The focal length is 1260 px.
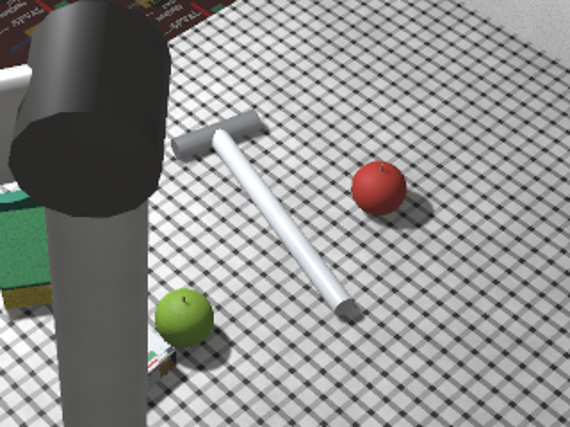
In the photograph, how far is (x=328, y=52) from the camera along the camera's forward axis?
165.3 centimetres

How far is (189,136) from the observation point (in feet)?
4.932

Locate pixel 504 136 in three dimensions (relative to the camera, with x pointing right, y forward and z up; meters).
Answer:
(0.266, 1.560, 0.094)

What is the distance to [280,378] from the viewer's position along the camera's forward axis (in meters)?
1.309

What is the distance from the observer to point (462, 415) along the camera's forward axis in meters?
1.289

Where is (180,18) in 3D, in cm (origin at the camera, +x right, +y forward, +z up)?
(-24.0, 291.0, 45.1)

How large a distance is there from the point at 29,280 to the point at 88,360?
52.1 centimetres

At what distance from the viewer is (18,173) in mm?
676

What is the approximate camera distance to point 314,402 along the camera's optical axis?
129.0cm

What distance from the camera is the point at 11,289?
1327 mm

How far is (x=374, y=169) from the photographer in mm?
1434
